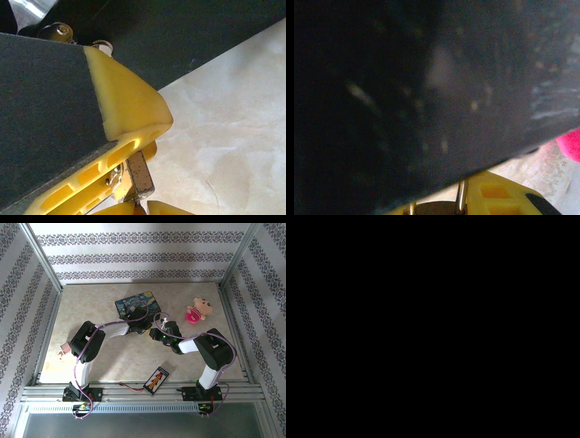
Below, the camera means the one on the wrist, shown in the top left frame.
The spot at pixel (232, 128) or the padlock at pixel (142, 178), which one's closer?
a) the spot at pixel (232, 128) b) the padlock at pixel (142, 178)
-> b
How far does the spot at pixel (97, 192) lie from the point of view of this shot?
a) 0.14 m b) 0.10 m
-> b
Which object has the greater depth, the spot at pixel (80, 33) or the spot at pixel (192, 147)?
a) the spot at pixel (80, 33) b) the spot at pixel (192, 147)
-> b
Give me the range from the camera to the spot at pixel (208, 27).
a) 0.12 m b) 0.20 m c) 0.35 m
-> a
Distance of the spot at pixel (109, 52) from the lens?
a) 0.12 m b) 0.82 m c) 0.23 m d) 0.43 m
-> a
